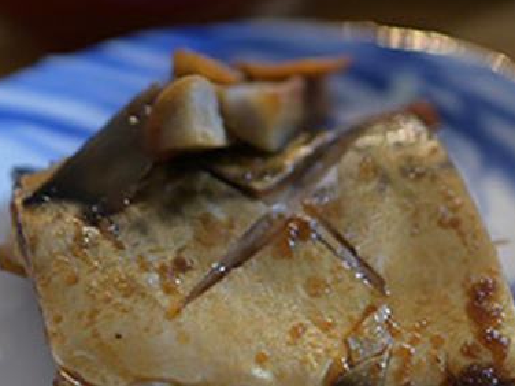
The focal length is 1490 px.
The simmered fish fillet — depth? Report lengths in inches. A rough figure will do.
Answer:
~12 inches
